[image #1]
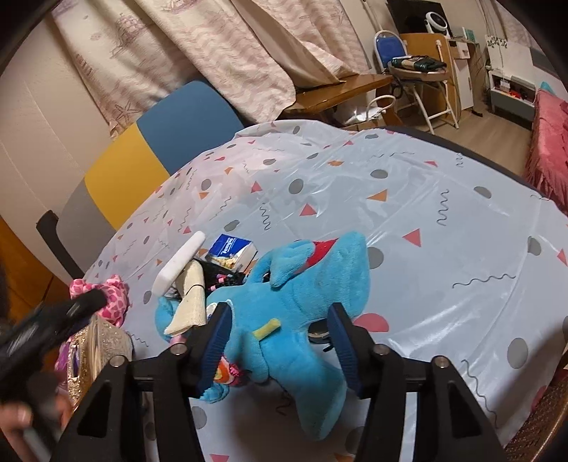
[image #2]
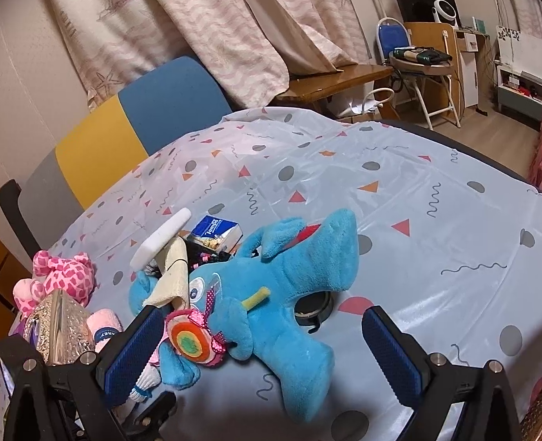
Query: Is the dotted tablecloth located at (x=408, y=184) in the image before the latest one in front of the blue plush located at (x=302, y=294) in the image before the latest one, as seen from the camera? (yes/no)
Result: No
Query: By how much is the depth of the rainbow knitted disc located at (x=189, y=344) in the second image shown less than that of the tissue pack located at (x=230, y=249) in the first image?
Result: 5.1 in
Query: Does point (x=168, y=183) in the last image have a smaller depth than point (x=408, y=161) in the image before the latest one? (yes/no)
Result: No
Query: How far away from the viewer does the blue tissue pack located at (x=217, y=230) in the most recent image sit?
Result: 13.0 in
